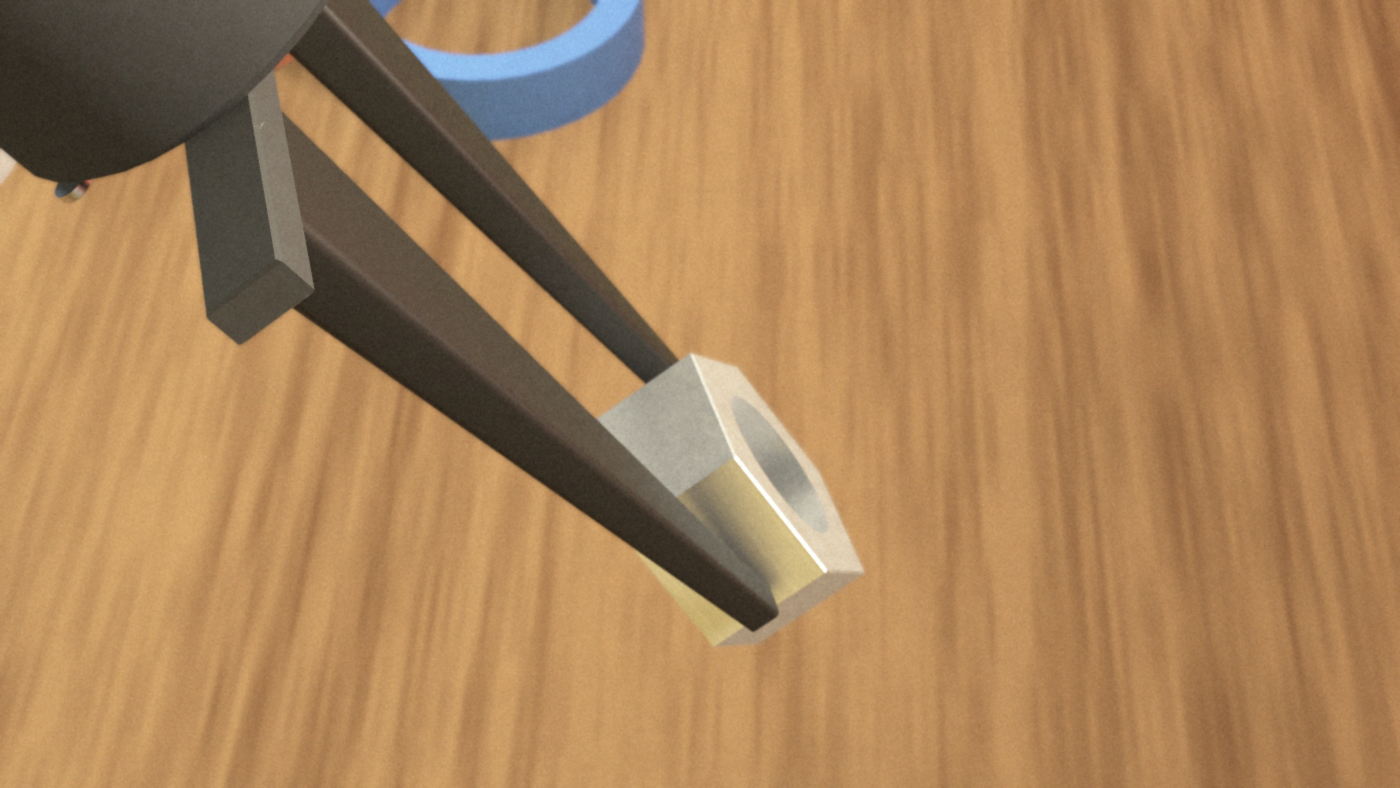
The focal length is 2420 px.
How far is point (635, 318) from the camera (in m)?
0.373
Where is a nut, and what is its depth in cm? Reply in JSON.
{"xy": [736, 490], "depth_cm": 34.5}
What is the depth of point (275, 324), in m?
0.691
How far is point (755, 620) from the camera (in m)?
0.343
